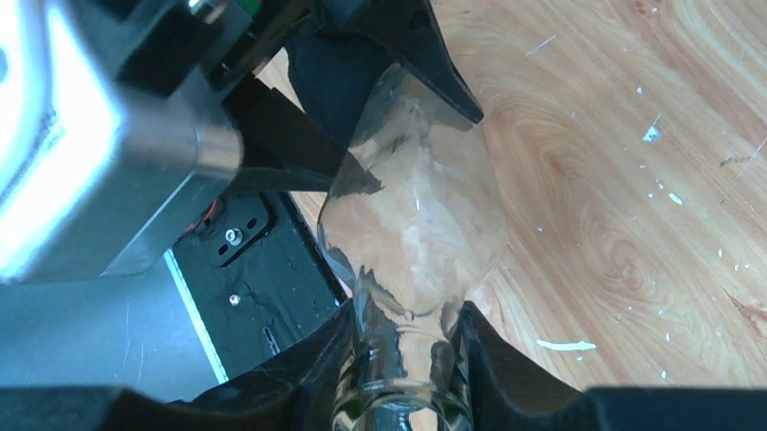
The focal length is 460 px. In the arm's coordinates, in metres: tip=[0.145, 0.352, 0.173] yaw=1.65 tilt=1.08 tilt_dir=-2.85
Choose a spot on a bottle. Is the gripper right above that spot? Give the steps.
Bottle: pixel (412, 223)
Where the gripper would land: (410, 310)
Offset right in the image ≈ 0.008 m
Offset up in the image ≈ 0.024 m
Image right, in the arm's axes = (cos(yaw), sin(yaw)) = (cos(1.65), sin(1.65)) = (-0.079, 0.997)
Image up, in the arm's axes = (-sin(yaw), cos(yaw)) = (-0.997, -0.079)
Move = offset right × image right + offset up × image up = 0.008 × (-0.079, 0.997) + 0.024 × (-0.997, -0.079) = (-0.025, 0.006) m
New position = tip + move = (0.145, 0.352) + (-0.025, 0.006) = (0.120, 0.358) m
Length of the move = √((-0.025)² + 0.006²) = 0.026 m
Lined up (within 0.02 m)? 0.026 ≥ 0.02, so no
